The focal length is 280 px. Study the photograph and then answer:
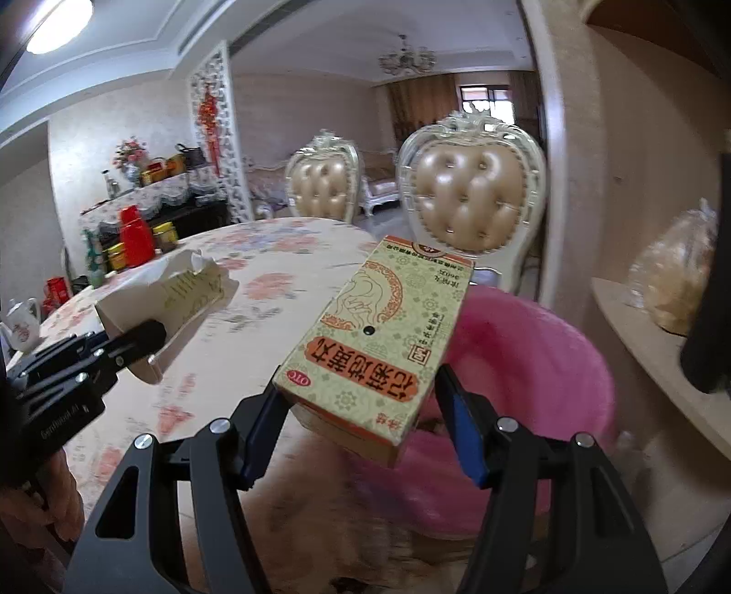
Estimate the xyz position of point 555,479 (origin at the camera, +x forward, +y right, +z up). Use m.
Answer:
(0.057, 0.057, -0.054)

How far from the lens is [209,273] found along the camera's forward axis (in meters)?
0.156

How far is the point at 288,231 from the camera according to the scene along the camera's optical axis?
778mm

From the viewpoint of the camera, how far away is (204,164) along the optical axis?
2394 millimetres

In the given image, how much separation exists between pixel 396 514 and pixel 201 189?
3141mm

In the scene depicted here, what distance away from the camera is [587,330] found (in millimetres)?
317

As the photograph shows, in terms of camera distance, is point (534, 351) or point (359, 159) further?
point (359, 159)

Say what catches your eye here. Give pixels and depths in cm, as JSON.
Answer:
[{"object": "pink plastic bin", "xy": [539, 366], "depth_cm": 27.8}, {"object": "green-and-orange cardboard medicine box", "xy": [375, 347], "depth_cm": 10.0}]

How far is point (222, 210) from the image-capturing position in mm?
2573

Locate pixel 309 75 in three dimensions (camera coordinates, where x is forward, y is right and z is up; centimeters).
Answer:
(337.4, -89.5, 360.6)

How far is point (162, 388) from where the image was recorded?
247 mm

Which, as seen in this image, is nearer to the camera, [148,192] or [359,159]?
[359,159]

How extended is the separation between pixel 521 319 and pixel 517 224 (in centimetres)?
62.9

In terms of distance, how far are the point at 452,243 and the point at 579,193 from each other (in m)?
0.690

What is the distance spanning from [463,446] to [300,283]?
1.301 ft

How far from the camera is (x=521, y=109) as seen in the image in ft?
10.880

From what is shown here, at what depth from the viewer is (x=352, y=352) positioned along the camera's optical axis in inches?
3.91

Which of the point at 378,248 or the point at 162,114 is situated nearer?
the point at 378,248
